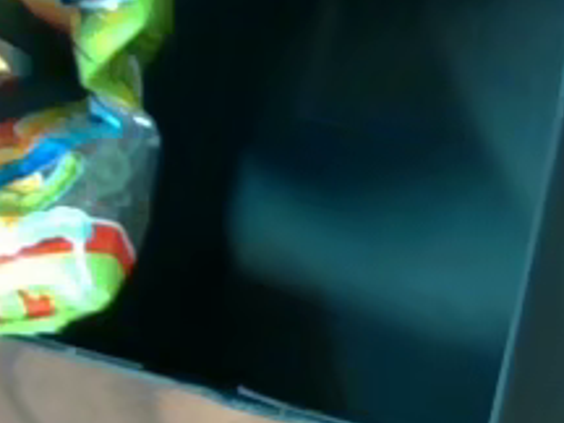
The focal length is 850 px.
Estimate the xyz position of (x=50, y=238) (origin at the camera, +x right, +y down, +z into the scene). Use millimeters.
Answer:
(-58, 7, 232)

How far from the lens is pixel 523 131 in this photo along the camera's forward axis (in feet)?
0.89

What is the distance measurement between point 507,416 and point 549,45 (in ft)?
0.50

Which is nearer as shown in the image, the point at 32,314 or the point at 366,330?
the point at 32,314

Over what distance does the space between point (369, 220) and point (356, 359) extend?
51 millimetres

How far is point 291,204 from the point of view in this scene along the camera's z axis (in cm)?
33.8

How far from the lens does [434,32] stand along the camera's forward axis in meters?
0.31

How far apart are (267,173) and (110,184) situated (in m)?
0.12

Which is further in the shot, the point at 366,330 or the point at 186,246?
the point at 186,246

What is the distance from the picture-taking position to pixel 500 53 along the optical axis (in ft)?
0.95

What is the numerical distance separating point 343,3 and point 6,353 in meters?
0.24

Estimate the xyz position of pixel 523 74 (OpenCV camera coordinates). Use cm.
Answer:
(8.2, -4.6, 28.0)

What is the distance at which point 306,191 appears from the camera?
0.33 m

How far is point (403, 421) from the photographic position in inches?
10.67

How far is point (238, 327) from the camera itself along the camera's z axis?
0.34 m

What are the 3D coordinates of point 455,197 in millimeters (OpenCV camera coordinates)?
(60, -5, 284)

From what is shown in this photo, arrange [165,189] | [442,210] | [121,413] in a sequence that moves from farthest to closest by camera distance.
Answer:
[121,413]
[165,189]
[442,210]

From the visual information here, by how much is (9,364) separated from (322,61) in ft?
0.73

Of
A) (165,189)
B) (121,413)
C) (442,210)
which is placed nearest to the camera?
(442,210)

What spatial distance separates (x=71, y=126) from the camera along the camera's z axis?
0.25m

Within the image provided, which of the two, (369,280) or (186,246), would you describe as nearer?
(369,280)

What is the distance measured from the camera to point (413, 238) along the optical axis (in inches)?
11.48
